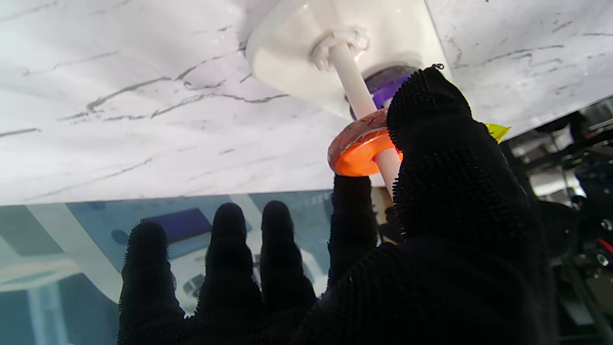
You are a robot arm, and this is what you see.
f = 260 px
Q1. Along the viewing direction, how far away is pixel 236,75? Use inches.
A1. 5.6

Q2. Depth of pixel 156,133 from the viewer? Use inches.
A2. 6.5

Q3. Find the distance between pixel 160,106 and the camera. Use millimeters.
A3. 143

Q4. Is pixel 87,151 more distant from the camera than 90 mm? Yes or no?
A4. Yes

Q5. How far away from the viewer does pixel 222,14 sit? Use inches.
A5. 4.2

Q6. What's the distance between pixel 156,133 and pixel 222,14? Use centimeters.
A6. 9.0

